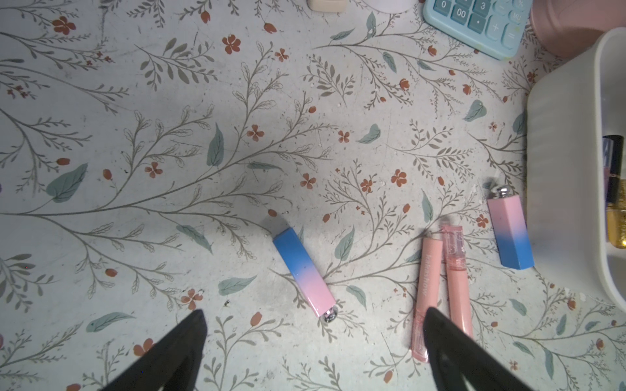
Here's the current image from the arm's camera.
What's the camera's distance to the pink tubes?
Answer: 201 mm
For the log: distance between the blue-pink lipstick at (304, 272) and the storage box at (569, 170)?
Answer: 257 mm
Farther one, the storage box or the blue-pink lipstick?
Answer: the storage box
How long is the blue-pink lipstick at its longest point?
Answer: 81 mm
I'd like to know the width of the blue-pink lipstick.
Answer: 19 mm
